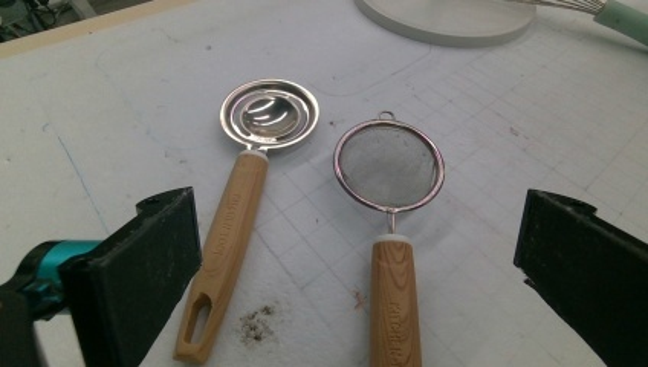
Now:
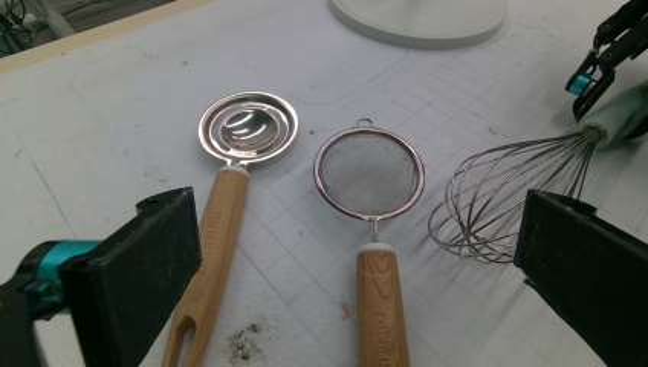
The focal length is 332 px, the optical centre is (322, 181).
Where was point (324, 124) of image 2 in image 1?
[344, 115]
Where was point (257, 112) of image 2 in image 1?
[279, 99]
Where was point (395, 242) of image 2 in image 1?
[411, 234]
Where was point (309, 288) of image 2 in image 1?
[323, 275]
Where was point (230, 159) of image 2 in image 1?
[250, 144]
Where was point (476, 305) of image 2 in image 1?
[489, 303]
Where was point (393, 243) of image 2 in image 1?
[410, 235]
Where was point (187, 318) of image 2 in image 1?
[202, 296]
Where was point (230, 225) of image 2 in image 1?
[248, 208]
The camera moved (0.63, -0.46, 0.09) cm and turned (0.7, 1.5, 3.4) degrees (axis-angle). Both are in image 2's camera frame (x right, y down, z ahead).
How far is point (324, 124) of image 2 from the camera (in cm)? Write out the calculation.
In image 1: (344, 115)
Lens distortion: small
Without the rotation = (344, 115) rotated by (-0.7, -1.5, -3.4) degrees = (331, 118)
Shift in x = 331 − 324 = 7 px, too small to triangulate
Depth ≈ 26.7 cm
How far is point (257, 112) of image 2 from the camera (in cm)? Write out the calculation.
In image 1: (279, 99)
Lens distortion: small
Without the rotation = (279, 99) rotated by (-0.7, -1.5, -3.4) degrees = (266, 106)
Shift in x = 266 − 257 = 9 px, too small to triangulate
Depth ≈ 25.7 cm
